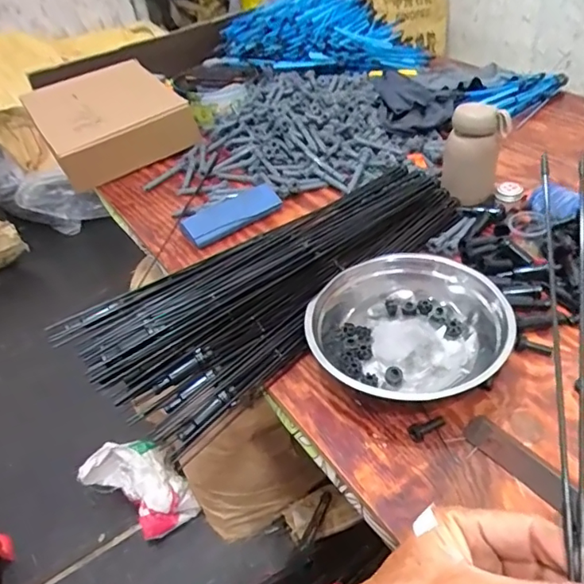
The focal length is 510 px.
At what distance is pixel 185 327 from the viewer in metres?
0.612

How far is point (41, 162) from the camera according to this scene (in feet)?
7.137

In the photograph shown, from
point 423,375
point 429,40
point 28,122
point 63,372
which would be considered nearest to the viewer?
point 423,375

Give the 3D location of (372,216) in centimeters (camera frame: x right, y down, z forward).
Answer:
(11.7, -10.9, 74.5)

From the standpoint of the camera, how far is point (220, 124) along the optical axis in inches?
42.05

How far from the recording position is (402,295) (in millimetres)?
657

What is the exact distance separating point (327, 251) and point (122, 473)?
90.8 centimetres

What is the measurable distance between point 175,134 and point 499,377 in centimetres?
83.7

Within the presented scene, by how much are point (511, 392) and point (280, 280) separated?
30.6 centimetres

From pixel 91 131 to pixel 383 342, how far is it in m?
0.748

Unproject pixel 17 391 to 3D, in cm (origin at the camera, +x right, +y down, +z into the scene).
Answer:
(-90.5, 32.9, 170.7)

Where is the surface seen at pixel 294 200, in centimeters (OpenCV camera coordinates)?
(0.5, -15.9, 90.2)

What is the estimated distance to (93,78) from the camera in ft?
3.832

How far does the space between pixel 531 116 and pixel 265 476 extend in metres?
0.930

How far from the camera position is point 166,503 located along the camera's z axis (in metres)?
1.223

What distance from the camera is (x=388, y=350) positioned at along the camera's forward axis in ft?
1.993

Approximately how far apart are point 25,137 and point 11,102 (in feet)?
0.513

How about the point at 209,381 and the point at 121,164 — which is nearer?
the point at 209,381

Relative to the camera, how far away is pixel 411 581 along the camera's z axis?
23.0cm

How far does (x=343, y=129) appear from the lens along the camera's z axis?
972 mm

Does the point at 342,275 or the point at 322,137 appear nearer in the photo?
the point at 342,275

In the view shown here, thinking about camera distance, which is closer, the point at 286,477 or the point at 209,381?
the point at 209,381

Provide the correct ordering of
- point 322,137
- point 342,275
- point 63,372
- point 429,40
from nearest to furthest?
point 342,275
point 322,137
point 63,372
point 429,40
